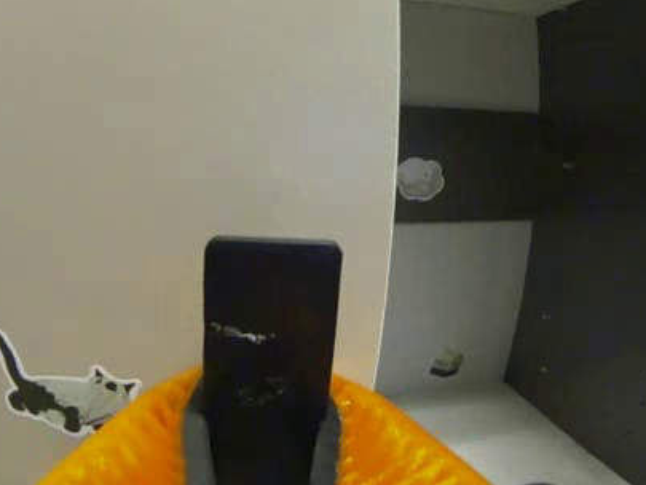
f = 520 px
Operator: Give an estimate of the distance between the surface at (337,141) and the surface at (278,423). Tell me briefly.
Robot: It comes to 93 mm.
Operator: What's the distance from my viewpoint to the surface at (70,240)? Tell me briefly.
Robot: Close to 144 mm.
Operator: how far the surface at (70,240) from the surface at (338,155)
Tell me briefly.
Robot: I'd say 88 mm.
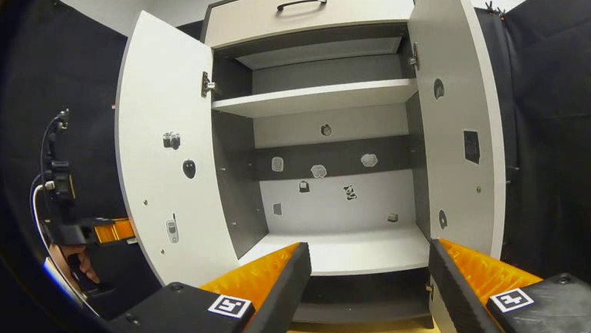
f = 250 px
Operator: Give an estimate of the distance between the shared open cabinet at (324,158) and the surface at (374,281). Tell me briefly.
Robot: It comes to 494 mm.
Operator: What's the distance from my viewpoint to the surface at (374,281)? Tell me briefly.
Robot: Close to 713 mm.
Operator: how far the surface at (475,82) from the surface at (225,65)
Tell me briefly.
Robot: I'd say 572 mm.
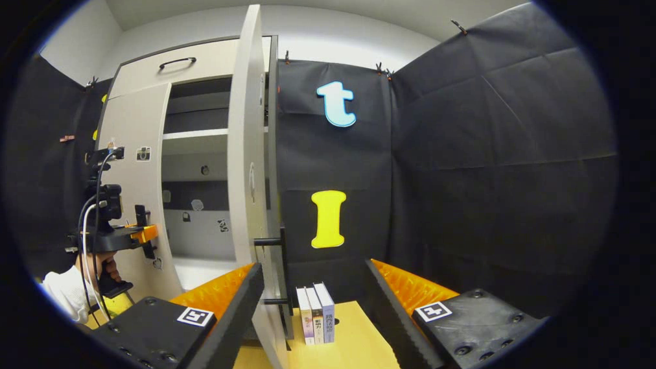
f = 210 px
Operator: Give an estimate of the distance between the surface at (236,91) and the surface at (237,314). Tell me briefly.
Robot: It comes to 206 mm.
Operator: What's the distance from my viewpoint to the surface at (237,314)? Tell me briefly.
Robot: Close to 81 mm.
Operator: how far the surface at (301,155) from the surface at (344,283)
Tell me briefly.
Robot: I'd say 755 mm.
